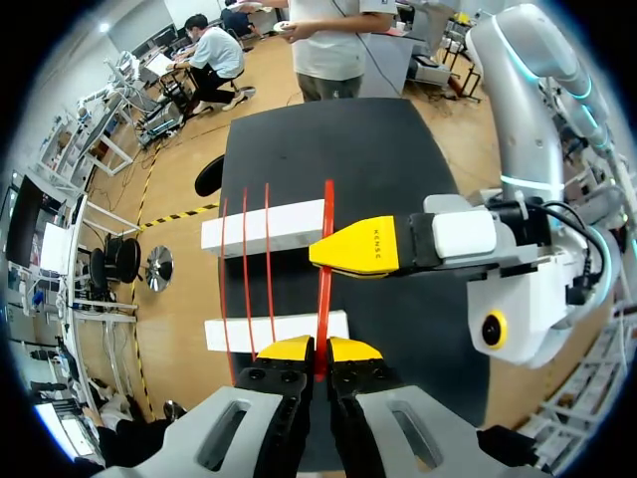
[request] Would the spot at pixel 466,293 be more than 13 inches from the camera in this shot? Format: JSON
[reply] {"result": true}
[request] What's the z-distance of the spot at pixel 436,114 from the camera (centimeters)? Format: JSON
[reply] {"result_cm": 157.9}
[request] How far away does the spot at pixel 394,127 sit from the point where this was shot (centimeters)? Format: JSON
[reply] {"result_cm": 58.2}
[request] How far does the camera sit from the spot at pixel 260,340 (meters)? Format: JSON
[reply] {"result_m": 0.346}
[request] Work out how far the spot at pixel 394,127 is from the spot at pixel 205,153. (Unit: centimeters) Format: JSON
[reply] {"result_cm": 171.8}
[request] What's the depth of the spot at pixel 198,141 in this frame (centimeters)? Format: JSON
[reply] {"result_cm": 164.1}
